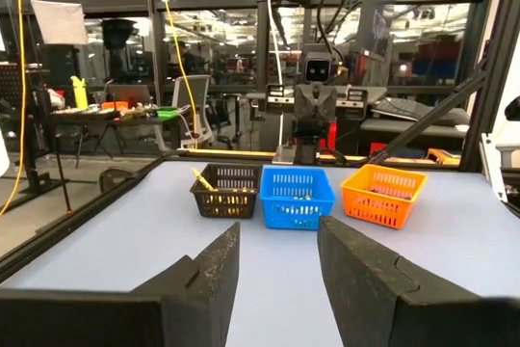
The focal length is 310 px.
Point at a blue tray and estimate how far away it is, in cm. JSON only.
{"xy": [293, 200], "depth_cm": 45.7}
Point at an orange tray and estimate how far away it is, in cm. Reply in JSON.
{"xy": [372, 194], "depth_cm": 48.0}
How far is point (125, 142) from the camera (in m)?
3.762
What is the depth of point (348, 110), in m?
0.576
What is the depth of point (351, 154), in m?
1.082
